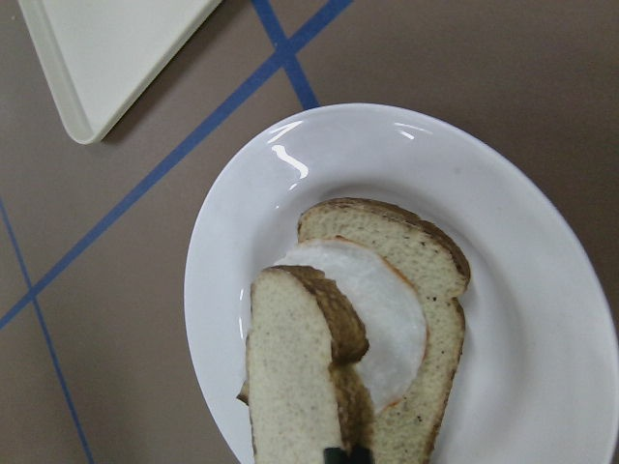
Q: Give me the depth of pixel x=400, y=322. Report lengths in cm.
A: Approximately 20.3 cm
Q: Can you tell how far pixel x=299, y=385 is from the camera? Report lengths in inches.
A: Approximately 6.0 in
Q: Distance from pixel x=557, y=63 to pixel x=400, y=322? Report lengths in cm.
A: Approximately 12.7 cm
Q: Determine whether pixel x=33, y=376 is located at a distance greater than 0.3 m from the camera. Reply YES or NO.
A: YES
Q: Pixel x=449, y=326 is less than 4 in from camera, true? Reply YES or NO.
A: NO
